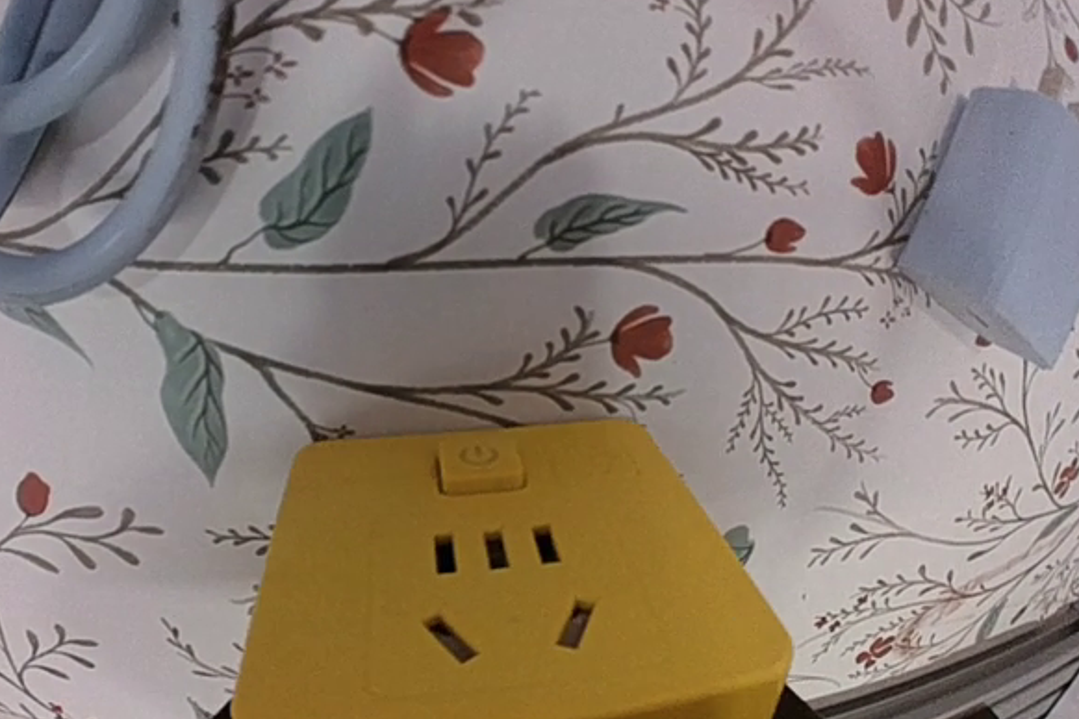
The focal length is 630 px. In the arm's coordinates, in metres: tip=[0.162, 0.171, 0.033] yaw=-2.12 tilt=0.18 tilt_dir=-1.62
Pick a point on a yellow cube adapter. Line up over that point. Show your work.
Yellow cube adapter: at (501, 610)
Going straight down, the gripper lands at: (485, 572)
Error right in the picture ≈ -0.003 m
Error up in the picture ≈ 0.032 m, ignoring height (the point only appears below the landing spot because of the viewpoint)
Picture right, in the arm's axes = (cos(yaw), sin(yaw)) = (cos(-2.12), sin(-2.12)) = (-0.522, -0.853)
Picture up, in the arm's axes = (-sin(yaw), cos(yaw)) = (0.853, -0.522)
Move = error right × picture right + error up × picture up = -0.003 × (-0.522, -0.853) + 0.032 × (0.853, -0.522) = (0.029, -0.014) m
Goal = tip + move = (0.162, 0.171) + (0.029, -0.014) = (0.191, 0.157) m
Distance to move = √(0.029² + (-0.014)²) = 0.032 m
Lined up to begin with (within 0.02 m)? 0.032 ≥ 0.02, so no
